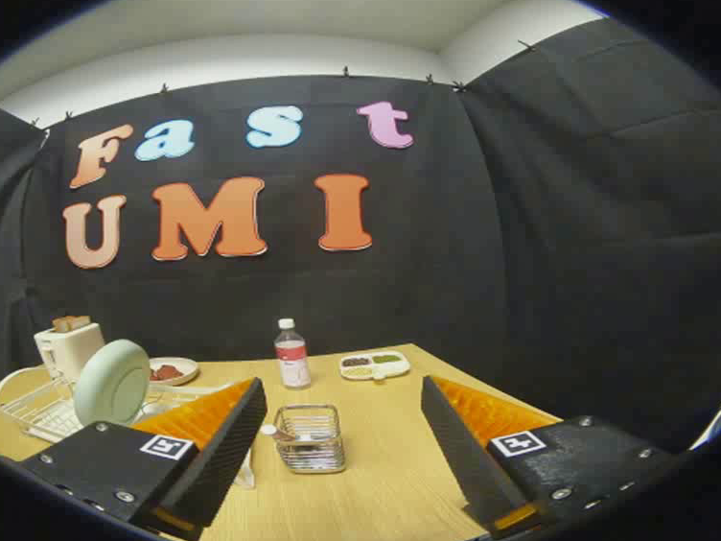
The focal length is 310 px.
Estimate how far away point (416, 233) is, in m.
0.884
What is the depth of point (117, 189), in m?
0.786
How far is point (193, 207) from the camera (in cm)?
81.4
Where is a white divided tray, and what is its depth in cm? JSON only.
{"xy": [375, 370], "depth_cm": 69.0}
